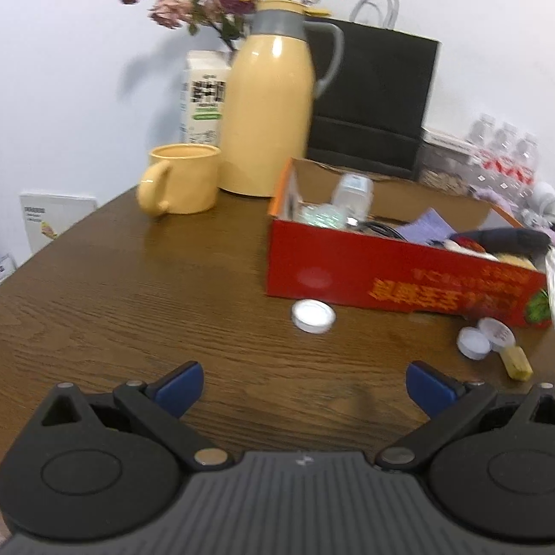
Input: Knock the yellow block at (519, 363) into the yellow mug: which way does the yellow mug go on camera, right or left?
Output: left
Input: If the image were mistakenly rotated a full 360 degrees, which side of centre would the red box at (393, 282) land on, right or left?
Output: right
Input: To slide the yellow thermos jug until it touches the yellow block at (519, 363), which way, right or left, must the yellow thermos jug be pushed as seen in the image?
Output: right
Input: To make the yellow mug's bounding box enclose the yellow thermos jug as well, do you extend it on the left or right side?
Output: right
Input: If the gripper is at the image centre, which way, left or right, must it move in the image to get away from the red box at (393, 282)?
Output: left
Input: A gripper starting at the camera moves straight at a fixed speed. Which of the yellow thermos jug or the yellow block at (519, 363) takes less time to reach?
Output: the yellow block
